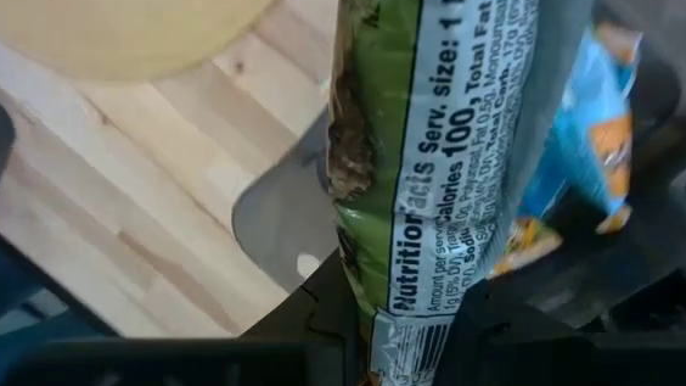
camera-to-green bar at pixel (437,130) distance: 52 mm
est. distance the surface at (37,175) to the green bar at pixel (437,130): 379 mm
camera-to-surface at (173,182) distance: 288 mm
camera-to-surface at (251,385) distance: 37 mm
depth to the surface at (37,175): 327 mm
sensor-to-surface at (622,119) distance: 149 mm
